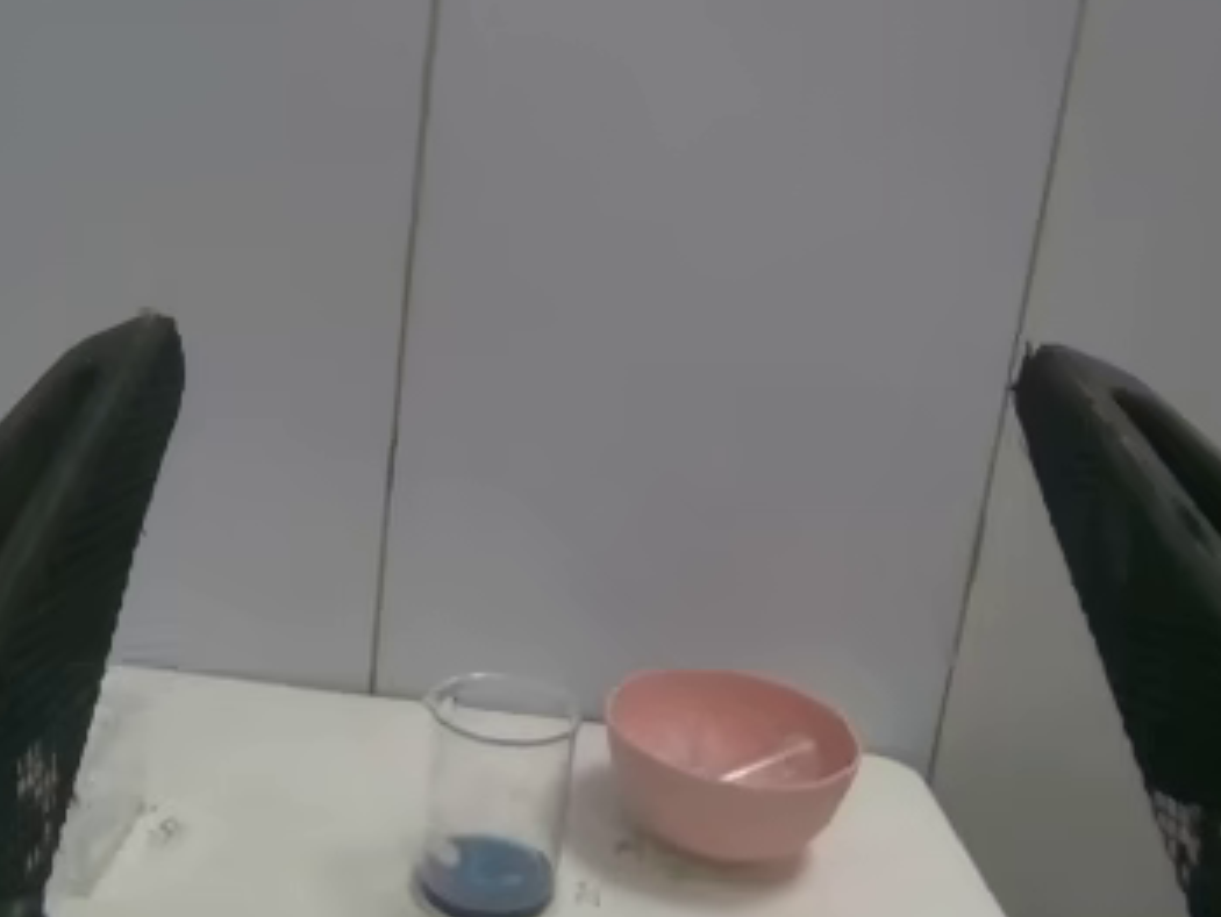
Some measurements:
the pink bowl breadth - 144 mm.
